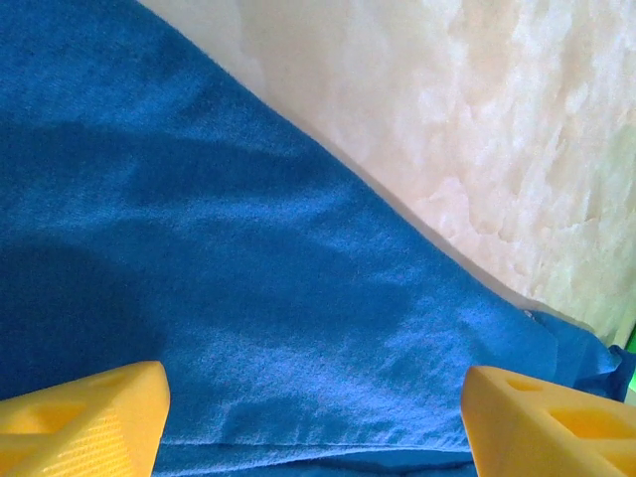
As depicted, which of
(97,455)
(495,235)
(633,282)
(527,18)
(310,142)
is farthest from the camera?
(633,282)

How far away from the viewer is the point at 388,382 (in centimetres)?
16.6

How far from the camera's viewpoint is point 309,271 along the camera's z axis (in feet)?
0.42

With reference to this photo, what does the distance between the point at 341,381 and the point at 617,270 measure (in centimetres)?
36.9

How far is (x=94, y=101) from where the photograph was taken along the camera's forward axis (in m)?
0.08

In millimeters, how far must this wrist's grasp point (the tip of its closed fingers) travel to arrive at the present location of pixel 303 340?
39

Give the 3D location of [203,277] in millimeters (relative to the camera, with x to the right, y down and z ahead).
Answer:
(-30, 10, 107)

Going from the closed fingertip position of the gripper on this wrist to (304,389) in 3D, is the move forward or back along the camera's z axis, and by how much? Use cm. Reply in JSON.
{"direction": "forward", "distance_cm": 4.7}

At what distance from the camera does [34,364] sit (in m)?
0.09

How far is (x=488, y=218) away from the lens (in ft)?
0.66

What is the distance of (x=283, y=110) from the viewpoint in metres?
0.11

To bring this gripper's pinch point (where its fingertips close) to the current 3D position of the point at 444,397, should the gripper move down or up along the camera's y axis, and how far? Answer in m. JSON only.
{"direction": "down", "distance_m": 0.046}

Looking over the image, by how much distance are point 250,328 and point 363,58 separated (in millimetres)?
93

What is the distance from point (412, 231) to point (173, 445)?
10.7 cm

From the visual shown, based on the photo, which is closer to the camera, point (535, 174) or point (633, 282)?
point (535, 174)

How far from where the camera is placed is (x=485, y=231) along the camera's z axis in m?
0.20

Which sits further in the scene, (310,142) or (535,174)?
(535,174)

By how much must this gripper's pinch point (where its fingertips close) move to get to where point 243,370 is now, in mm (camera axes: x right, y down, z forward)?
(-22, 6, 28)

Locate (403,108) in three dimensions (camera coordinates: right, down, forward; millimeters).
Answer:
(34, -49, 143)

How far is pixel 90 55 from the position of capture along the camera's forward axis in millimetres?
77

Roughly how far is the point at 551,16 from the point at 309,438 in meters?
0.22

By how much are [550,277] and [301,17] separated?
257 mm

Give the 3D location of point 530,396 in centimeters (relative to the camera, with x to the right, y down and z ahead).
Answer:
(4.2, 3.0, 7.4)

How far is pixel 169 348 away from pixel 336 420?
8.3 cm

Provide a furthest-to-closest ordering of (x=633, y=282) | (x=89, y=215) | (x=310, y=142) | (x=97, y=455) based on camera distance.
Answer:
1. (x=633, y=282)
2. (x=310, y=142)
3. (x=89, y=215)
4. (x=97, y=455)

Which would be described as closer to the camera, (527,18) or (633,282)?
(527,18)

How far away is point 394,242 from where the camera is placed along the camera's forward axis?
14.4 cm
